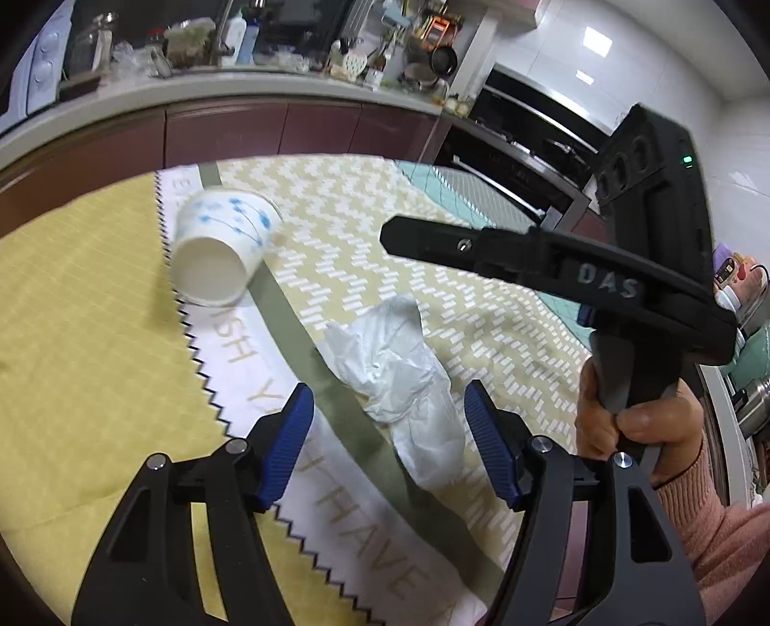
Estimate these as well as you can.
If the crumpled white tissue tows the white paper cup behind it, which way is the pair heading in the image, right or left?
Right.
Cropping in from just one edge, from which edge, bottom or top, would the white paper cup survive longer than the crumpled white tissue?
Bottom.
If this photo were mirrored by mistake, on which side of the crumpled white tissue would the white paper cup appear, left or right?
Right.
